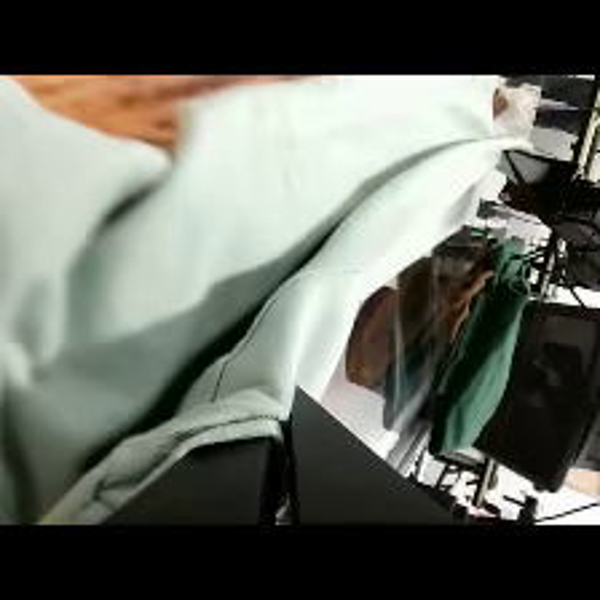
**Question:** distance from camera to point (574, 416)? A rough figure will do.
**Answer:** I'd estimate 1677 mm.

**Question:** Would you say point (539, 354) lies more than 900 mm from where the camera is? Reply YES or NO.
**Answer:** YES

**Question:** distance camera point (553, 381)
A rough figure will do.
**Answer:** That's 1722 mm.

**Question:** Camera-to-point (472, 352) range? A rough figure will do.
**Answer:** 928 mm from the camera.

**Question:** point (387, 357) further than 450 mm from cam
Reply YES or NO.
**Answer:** YES

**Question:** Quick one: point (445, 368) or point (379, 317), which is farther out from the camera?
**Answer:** Point (445, 368) is further.

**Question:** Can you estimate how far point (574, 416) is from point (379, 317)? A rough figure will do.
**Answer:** ~1292 mm

